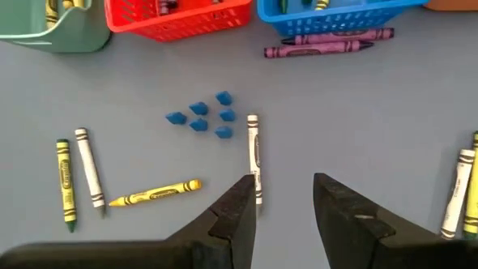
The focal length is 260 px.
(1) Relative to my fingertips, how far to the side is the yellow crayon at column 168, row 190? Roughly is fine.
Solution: 93 mm to the left
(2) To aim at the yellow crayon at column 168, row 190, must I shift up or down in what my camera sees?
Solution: down
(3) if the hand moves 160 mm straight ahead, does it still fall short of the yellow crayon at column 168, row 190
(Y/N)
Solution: N
